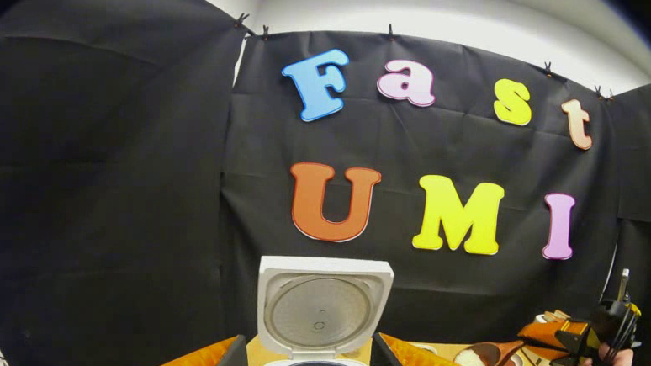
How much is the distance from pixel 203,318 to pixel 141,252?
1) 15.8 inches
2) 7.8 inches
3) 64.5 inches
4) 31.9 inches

1) 15.8 inches

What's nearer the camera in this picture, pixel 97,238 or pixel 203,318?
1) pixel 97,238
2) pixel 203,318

1) pixel 97,238

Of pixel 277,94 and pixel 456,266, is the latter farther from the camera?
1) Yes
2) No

2) No

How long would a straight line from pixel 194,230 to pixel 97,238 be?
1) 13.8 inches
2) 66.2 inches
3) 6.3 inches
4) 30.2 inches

1) 13.8 inches

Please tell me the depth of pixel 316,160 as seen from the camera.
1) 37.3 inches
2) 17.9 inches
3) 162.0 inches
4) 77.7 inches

1) 37.3 inches

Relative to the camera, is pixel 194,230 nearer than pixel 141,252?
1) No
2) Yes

1) No

